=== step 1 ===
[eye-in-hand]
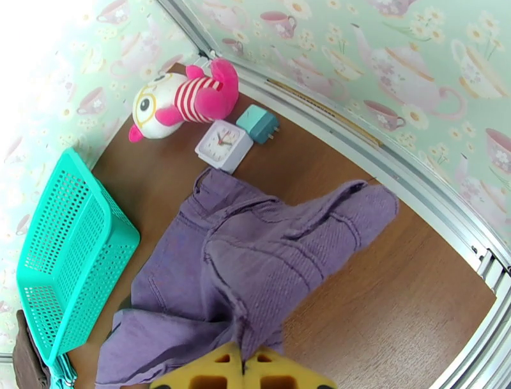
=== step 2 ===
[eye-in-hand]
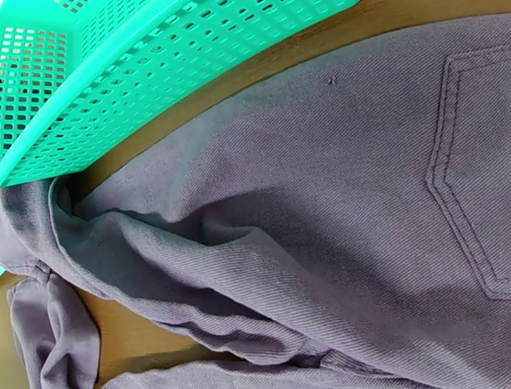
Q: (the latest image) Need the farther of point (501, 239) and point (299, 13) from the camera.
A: point (299, 13)
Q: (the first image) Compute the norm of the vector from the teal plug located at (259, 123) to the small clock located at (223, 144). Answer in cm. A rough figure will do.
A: 6 cm
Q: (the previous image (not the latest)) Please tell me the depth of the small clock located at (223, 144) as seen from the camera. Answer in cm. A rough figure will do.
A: 36 cm
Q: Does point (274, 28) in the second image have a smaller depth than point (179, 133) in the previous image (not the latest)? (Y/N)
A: Y
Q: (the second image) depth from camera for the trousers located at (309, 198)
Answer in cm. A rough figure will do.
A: 20 cm
